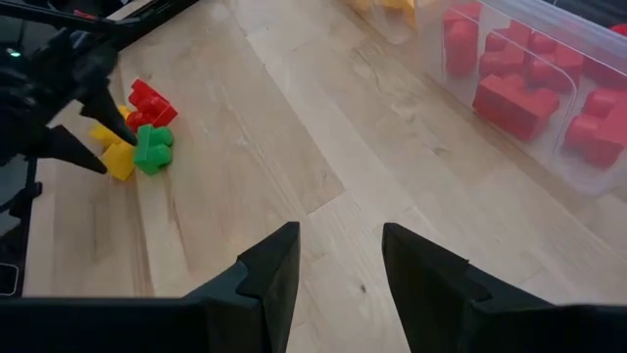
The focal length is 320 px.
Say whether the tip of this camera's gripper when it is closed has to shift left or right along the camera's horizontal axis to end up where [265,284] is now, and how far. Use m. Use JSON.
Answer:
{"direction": "left", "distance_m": 0.020}

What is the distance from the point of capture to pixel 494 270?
25.2 centimetres

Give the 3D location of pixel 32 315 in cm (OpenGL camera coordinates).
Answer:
(-3.0, -1.5, -3.3)

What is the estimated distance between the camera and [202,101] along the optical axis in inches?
19.03

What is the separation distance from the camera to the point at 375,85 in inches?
15.28

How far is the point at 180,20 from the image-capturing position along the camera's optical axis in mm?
638

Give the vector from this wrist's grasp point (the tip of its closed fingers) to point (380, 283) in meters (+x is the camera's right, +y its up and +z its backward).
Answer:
(0.047, -0.073, -0.165)

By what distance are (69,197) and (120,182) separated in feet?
0.320

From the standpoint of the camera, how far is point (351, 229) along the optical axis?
1.008 ft

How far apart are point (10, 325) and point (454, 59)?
341 mm

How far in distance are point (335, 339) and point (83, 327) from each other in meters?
0.262

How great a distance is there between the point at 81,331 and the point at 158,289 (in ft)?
1.169

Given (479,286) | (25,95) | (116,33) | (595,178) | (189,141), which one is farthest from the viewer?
(116,33)

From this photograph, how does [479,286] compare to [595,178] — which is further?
[595,178]

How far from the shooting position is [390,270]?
0.098 m

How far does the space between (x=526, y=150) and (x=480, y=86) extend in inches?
2.83

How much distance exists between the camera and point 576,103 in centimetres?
20.7

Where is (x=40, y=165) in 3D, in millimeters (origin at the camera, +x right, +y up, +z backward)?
(-473, 22, -540)

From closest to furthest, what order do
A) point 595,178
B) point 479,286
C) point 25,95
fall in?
point 479,286
point 595,178
point 25,95

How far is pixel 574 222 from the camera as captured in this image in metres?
0.251

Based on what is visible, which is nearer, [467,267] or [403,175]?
[467,267]

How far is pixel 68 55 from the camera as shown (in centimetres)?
67.9

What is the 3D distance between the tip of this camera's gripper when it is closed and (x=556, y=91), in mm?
205

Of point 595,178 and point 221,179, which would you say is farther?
point 221,179

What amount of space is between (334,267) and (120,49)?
66.1 centimetres

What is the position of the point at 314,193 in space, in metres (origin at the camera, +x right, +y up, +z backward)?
(0.000, -0.017, -0.340)

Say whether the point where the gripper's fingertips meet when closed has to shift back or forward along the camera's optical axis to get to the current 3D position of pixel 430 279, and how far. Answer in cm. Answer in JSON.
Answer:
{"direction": "back", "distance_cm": 3.7}
